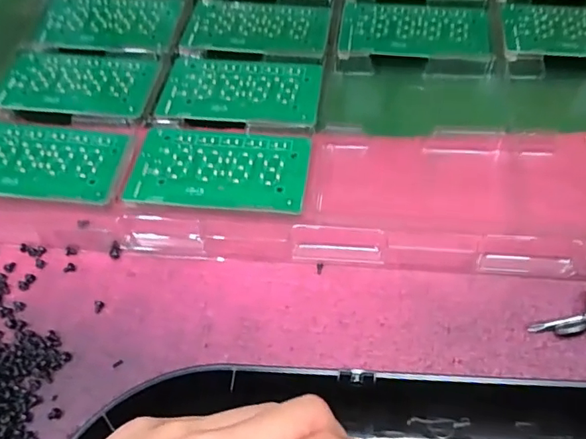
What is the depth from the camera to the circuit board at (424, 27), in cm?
38.6
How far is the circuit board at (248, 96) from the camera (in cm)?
35.3
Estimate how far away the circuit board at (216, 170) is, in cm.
31.9
